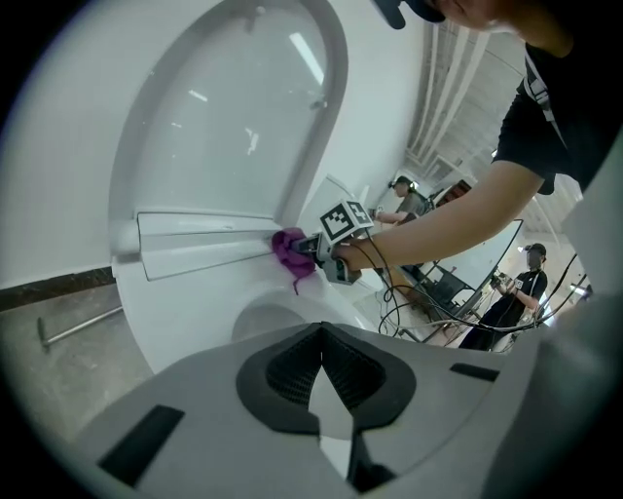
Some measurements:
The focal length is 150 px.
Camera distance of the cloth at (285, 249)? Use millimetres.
Approximately 353 millimetres
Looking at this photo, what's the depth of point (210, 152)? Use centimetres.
Approximately 17.7 centimetres
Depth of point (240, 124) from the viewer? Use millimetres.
Approximately 187 millimetres
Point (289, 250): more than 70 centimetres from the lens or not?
Nope
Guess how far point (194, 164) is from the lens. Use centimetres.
Approximately 16.5 centimetres
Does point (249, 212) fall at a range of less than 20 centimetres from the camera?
Nope
